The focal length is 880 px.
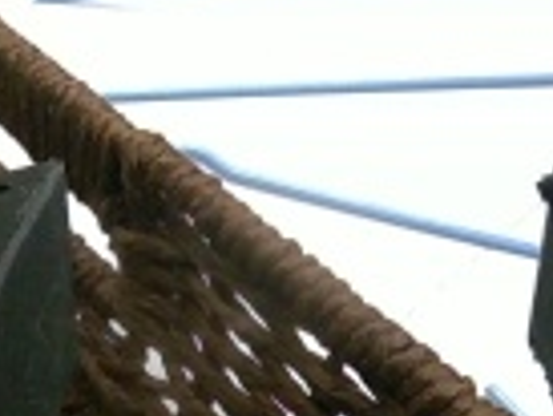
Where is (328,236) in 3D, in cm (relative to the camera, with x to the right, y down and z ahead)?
(1.8, 1.1, 31.4)

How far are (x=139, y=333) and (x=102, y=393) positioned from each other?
0.118ft

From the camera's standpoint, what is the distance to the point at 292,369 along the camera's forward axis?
164mm

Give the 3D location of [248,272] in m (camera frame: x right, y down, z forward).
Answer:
(-0.005, 0.012, 0.160)

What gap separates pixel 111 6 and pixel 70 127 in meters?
0.231

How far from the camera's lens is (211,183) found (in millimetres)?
165

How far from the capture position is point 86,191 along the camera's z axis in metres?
0.190

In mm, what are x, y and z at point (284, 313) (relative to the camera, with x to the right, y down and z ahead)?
(1, 19, 157)

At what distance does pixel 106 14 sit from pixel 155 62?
41mm

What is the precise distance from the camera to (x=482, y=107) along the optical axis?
1.229 ft

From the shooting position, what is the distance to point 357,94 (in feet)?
1.224

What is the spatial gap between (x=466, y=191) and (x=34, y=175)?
251 mm

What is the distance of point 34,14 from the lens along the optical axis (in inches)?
15.43

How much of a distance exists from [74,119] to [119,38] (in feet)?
0.691

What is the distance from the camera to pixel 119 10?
39.9 centimetres

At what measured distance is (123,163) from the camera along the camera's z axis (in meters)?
0.176

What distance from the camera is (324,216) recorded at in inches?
12.64
